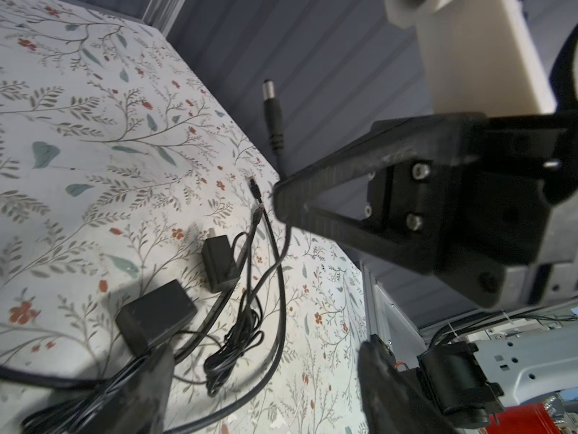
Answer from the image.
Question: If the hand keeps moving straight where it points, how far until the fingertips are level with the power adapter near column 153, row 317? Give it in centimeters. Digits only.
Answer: 7.3

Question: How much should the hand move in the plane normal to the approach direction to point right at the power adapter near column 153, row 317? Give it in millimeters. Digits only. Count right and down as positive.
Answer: [-83, 58]

